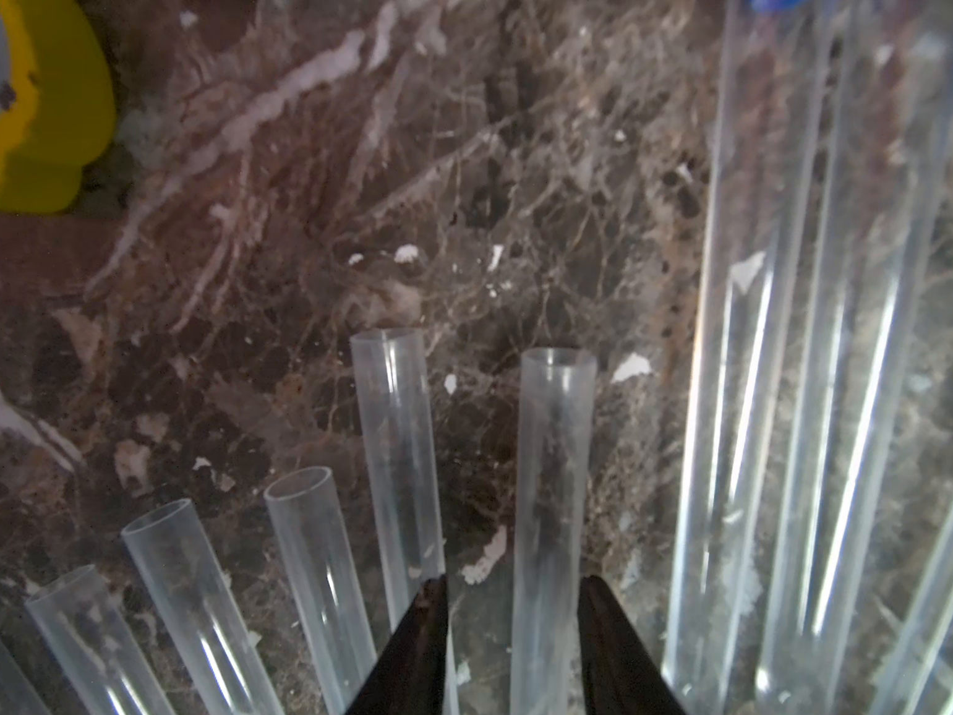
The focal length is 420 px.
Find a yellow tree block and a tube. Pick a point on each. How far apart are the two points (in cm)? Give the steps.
Yellow tree block: at (20, 114), depth ≈ 8.3 cm
Tube: at (556, 369), depth ≈ 9.3 cm
Gap in the image plane ≈ 11.9 cm
Depth gap = 9.3 − 8.3 = 1.0 cm
Total distance = √(gap in the image plane² + depth gap²) = √(11.9² + 1.0²) = 11.9 cm
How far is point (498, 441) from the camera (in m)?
0.099
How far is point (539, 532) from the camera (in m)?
0.102
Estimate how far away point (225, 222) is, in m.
0.097
